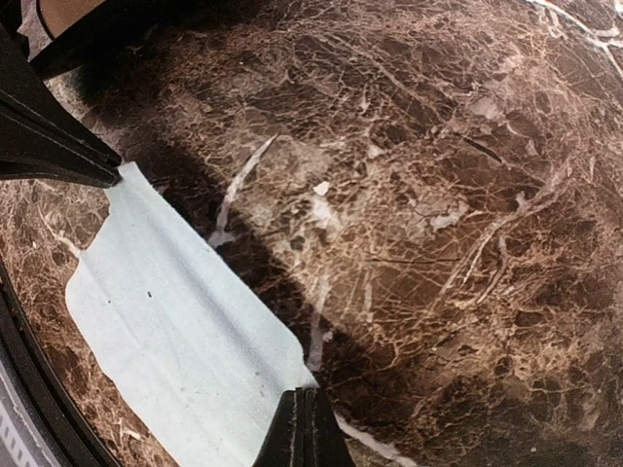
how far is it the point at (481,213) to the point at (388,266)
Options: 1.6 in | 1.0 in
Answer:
1.6 in
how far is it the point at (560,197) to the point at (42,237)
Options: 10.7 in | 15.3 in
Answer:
10.7 in
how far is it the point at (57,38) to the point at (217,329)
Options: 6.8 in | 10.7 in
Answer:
6.8 in
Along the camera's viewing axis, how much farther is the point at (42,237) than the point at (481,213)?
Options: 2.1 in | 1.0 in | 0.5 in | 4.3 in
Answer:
2.1 in
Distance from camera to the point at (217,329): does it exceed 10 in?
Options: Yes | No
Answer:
No
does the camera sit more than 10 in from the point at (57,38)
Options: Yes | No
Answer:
No
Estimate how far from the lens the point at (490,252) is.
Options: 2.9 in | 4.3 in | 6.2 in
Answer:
4.3 in
